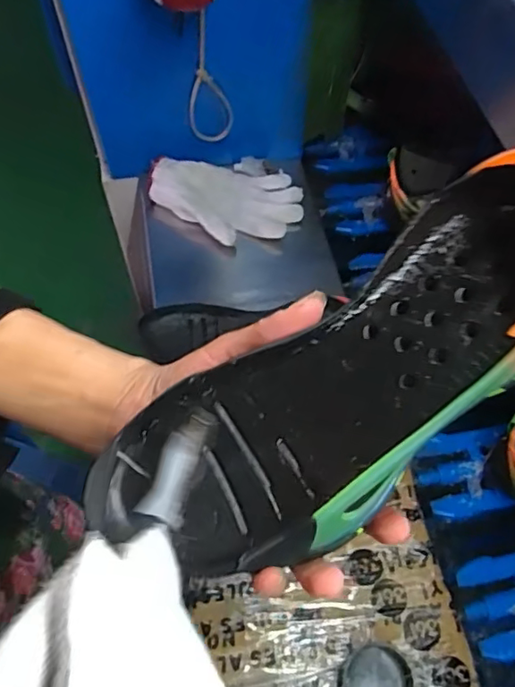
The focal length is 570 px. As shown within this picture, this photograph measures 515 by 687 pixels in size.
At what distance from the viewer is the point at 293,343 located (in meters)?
0.262

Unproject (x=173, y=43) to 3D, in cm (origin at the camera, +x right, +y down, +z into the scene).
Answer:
(-9.8, -35.7, 70.2)

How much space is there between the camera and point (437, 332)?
23.7 centimetres

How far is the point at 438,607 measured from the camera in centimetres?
51.6

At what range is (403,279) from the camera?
25.2 cm

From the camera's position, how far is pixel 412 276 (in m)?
0.251

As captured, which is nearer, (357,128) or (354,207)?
(354,207)

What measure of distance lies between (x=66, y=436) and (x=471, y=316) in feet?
0.712

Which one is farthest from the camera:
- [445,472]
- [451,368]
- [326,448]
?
[445,472]

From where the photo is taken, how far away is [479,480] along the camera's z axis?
2.021 feet

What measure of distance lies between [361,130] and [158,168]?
0.359 meters

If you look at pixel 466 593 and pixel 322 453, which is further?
pixel 466 593

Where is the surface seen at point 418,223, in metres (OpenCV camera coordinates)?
(0.070, -0.052, 0.246)

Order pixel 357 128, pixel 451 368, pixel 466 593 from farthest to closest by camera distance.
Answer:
1. pixel 357 128
2. pixel 466 593
3. pixel 451 368

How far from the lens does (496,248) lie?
0.769ft

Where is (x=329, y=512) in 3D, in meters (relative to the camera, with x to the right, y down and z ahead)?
(0.028, 0.066, 0.219)

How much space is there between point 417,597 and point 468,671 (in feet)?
0.239

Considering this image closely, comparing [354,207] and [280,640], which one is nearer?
[280,640]

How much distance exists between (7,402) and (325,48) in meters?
0.654

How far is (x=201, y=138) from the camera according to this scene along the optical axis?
0.800m

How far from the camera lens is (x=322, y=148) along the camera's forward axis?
0.905m

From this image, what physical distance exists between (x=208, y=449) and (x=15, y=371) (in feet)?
0.397

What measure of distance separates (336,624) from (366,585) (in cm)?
4.5
